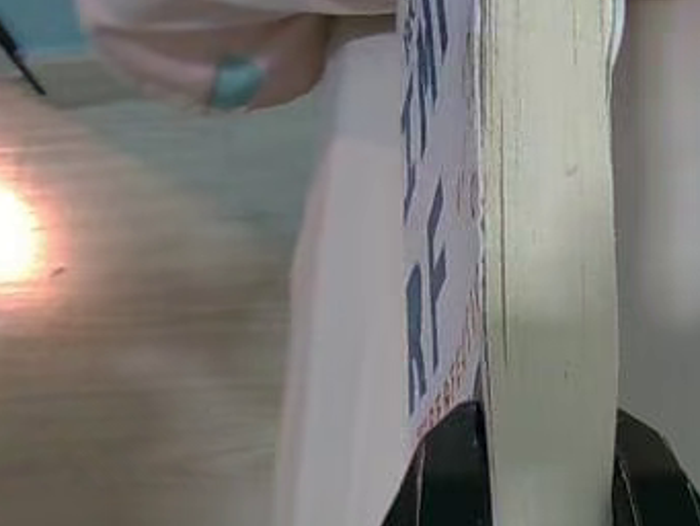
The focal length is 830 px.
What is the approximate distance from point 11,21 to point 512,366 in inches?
37.62

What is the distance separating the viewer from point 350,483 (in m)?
0.232

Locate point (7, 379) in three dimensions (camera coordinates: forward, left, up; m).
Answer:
(0.878, 0.335, -0.117)

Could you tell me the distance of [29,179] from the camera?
0.976 metres

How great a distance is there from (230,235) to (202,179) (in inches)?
3.07

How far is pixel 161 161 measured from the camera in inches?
37.35

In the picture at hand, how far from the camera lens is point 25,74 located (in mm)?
1062

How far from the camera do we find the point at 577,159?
8.8cm

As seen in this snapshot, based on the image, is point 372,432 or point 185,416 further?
point 185,416

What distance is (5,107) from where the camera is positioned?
1043 millimetres

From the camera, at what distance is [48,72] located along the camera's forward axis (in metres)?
1.037

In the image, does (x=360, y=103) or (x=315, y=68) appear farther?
(x=315, y=68)

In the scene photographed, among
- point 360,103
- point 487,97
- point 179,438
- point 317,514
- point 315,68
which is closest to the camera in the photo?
point 487,97

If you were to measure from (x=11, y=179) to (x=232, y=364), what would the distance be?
1.137 ft

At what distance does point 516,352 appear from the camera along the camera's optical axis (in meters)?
0.081

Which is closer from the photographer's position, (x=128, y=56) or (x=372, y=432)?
(x=372, y=432)

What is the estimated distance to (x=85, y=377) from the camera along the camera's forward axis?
34.03 inches

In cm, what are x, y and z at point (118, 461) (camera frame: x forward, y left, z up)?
(83.2, 22.0, -19.2)

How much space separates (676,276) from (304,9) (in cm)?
15.9

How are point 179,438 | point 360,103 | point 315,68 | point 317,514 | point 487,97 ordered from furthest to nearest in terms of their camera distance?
point 179,438 > point 315,68 > point 360,103 > point 317,514 > point 487,97

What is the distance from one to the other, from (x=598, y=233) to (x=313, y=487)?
6.66 inches

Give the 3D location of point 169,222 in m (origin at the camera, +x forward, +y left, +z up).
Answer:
(0.910, 0.183, 0.040)
